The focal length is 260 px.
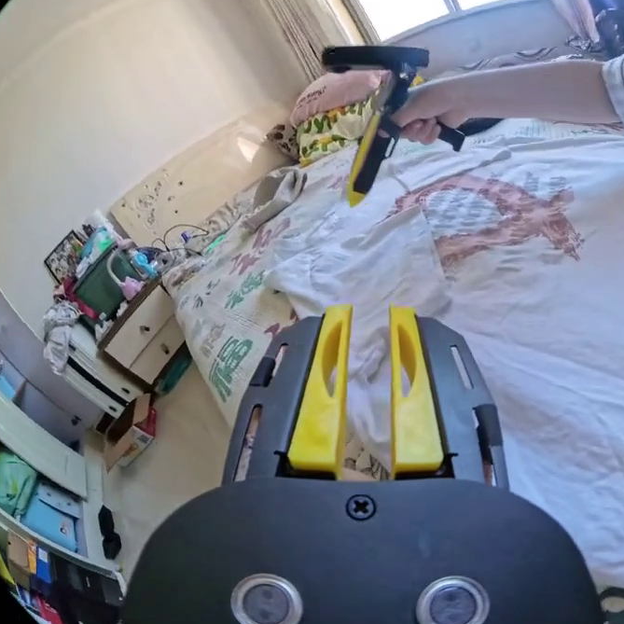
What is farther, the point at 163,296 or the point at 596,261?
the point at 163,296

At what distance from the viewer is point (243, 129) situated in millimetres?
1905

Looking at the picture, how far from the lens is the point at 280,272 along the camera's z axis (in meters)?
0.467

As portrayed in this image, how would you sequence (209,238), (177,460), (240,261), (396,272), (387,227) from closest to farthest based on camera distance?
1. (396,272)
2. (387,227)
3. (240,261)
4. (177,460)
5. (209,238)

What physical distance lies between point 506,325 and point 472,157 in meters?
0.427

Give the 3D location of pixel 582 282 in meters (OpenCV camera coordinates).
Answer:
(0.205, -0.021, 0.128)

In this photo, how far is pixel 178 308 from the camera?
852mm

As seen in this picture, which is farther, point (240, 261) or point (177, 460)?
point (177, 460)

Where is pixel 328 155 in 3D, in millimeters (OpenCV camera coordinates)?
(65, -910, 1368)

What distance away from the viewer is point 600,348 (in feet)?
0.309

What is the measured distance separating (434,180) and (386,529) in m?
0.496

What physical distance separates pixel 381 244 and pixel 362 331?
15.2 cm

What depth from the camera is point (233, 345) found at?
16.08 inches

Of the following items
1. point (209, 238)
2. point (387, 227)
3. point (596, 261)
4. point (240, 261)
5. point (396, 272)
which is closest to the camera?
point (596, 261)

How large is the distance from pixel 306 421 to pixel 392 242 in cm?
30.6

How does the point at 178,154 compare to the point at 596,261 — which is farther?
the point at 178,154

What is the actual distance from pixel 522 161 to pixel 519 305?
340 mm

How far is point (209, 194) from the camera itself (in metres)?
1.873

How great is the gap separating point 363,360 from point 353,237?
24.7 centimetres

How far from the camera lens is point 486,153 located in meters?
0.373

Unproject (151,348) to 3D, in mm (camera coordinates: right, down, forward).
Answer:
(-985, 222, 1461)

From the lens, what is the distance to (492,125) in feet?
1.585

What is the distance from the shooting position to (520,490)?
0.084 m
